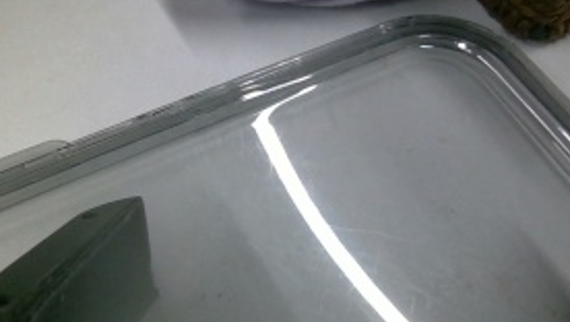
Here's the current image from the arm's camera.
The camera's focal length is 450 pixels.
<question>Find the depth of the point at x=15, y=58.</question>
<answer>0.149m</answer>
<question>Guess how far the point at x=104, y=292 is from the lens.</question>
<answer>0.071m</answer>
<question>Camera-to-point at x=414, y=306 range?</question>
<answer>0.097m</answer>
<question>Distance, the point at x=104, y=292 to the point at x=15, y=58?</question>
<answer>0.108m</answer>
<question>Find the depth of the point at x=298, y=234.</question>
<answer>0.109m</answer>
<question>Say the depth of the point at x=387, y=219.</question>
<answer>0.109m</answer>
